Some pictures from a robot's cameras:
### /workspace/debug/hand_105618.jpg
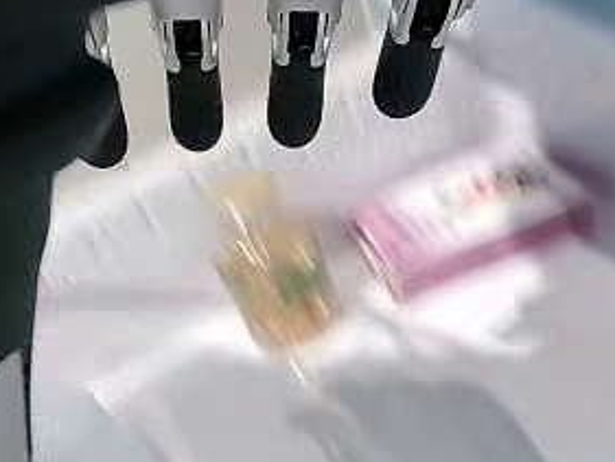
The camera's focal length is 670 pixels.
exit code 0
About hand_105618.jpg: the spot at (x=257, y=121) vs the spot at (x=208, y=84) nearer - the spot at (x=208, y=84)
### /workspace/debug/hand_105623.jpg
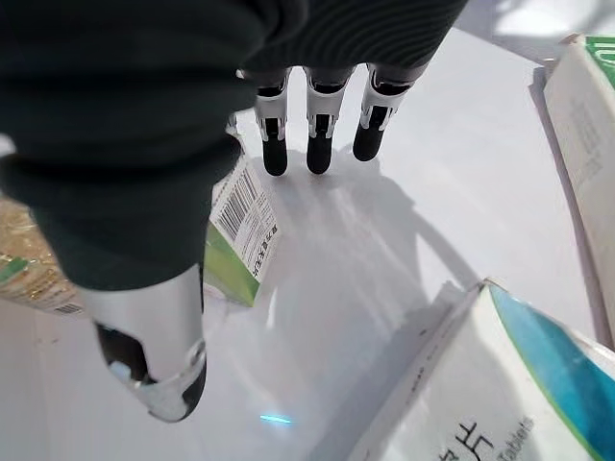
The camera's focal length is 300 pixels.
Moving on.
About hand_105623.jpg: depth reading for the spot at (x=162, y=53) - 0.043 m
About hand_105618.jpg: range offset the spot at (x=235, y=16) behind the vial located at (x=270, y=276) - 0.290 m
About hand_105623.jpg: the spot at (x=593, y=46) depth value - 0.139 m
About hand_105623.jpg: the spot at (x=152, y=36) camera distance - 0.041 m
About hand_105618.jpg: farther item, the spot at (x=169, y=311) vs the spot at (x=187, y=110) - the spot at (x=169, y=311)
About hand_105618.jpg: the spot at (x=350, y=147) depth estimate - 0.379 m
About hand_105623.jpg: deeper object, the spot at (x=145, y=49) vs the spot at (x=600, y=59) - the spot at (x=600, y=59)
